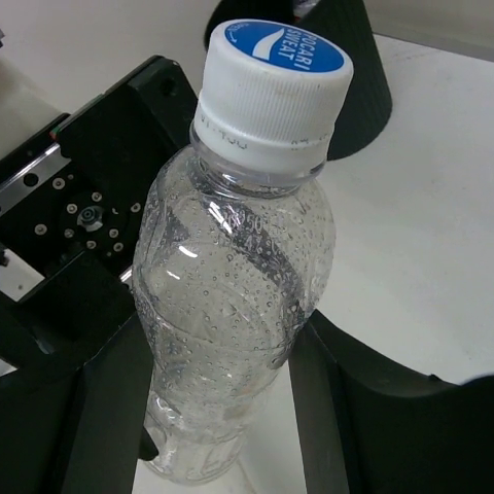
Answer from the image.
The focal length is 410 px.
Tell me whether the white cap sits left of the fingers. Yes or no? no
Guess how far the white cap is from the lens. In centimetres, please. Digits only. 8.6
